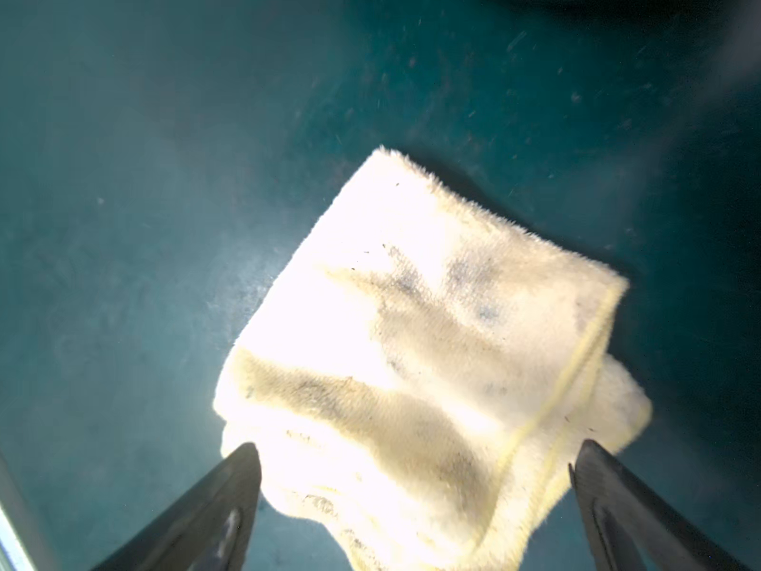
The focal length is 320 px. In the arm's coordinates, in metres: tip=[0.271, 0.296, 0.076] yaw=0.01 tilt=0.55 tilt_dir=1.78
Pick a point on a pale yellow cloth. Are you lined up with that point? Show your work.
Pale yellow cloth: pixel (420, 346)
Where the gripper would land: (424, 409)
Gap right in the picture ≈ -0.002 m
Gap up in the picture ≈ 0.027 m
Picture right, in the arm's axes = (cos(yaw), sin(yaw)) = (cos(0.01), sin(0.01)) = (1.000, 0.010)
Picture up, in the arm's axes = (-sin(yaw), cos(yaw)) = (-0.010, 1.000)
Move = gap right × picture right + gap up × picture up = -0.002 × (1.000, 0.010) + 0.027 × (-0.010, 1.000) = (-0.002, 0.027) m
Target = tip + move = (0.271, 0.296) + (-0.002, 0.027) = (0.269, 0.323) m
Distance to move = √((-0.002)² + 0.027²) = 0.027 m
Lined up (within 0.02 m)? 0.027 ≥ 0.02, so no
